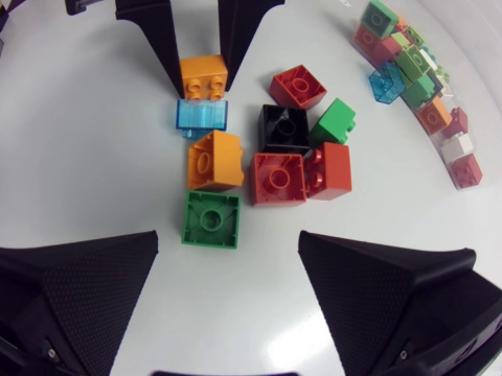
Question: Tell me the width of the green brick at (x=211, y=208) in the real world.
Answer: Roughly 32 mm.

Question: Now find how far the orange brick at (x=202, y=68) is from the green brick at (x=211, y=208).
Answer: 96 mm or so.

